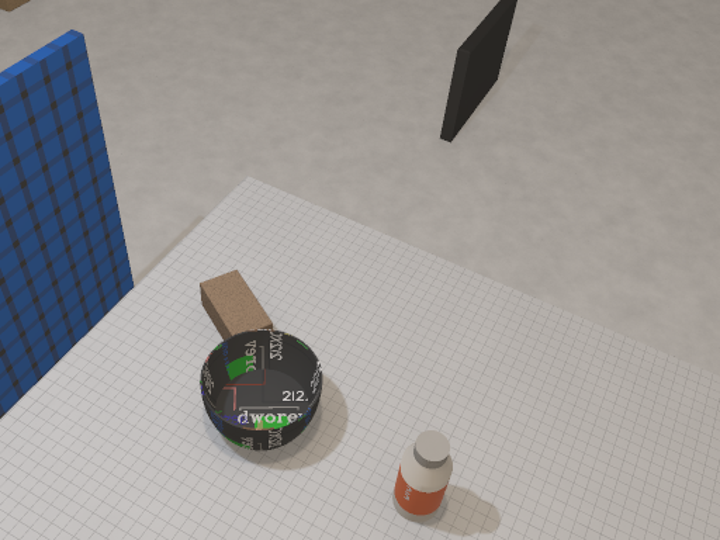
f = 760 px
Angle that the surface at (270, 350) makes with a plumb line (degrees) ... 11
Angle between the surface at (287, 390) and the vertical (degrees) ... 90
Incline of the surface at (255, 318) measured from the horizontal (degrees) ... 0
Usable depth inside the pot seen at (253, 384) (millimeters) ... 54
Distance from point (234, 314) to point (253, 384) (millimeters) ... 78
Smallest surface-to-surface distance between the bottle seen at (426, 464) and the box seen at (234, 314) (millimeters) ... 206
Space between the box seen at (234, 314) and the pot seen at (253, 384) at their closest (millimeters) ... 13
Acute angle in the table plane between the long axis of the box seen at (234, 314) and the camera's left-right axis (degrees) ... 58
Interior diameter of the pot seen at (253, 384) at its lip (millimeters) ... 113
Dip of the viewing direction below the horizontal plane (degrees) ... 47
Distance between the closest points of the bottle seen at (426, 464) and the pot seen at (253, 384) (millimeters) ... 96
